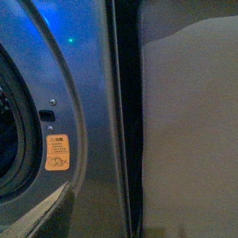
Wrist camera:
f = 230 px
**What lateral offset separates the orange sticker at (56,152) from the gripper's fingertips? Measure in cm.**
left 12

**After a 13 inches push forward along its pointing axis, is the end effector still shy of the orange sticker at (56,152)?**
no

